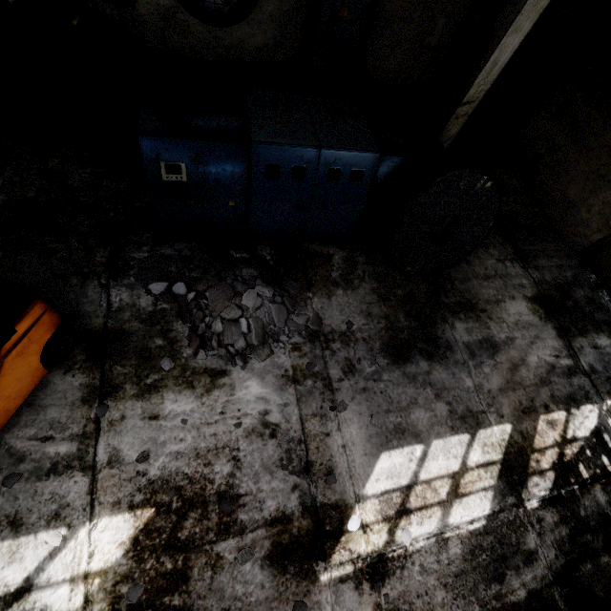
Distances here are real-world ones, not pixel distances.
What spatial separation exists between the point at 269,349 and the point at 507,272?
19.5 ft

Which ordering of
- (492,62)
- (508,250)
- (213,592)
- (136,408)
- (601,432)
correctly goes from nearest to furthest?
(213,592), (136,408), (601,432), (492,62), (508,250)

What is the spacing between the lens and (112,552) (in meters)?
3.50

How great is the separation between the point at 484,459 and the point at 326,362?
302cm

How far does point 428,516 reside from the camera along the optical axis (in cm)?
442

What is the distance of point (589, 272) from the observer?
7.89 m

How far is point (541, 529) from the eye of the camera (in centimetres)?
471

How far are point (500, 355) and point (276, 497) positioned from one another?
4.93 metres

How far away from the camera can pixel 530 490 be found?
494cm

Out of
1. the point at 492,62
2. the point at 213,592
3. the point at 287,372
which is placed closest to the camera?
the point at 213,592

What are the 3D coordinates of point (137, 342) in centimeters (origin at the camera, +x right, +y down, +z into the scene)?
(-252, 55, 459)

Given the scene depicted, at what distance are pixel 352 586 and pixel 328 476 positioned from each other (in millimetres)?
1244

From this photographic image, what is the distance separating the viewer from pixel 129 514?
3680 millimetres

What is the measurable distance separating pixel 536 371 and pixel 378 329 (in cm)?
335

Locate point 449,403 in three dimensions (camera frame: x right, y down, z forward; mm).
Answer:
(2497, 1700, 5309)

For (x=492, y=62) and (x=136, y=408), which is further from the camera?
(x=492, y=62)

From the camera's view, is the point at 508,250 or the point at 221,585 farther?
the point at 508,250

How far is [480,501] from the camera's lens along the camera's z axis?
4.68 metres

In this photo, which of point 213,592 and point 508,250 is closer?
point 213,592

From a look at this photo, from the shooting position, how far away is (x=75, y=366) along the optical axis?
425cm

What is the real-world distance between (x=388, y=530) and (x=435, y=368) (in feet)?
8.80

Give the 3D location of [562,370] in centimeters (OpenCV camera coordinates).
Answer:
(523, 133, 621)

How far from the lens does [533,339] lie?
6418 mm
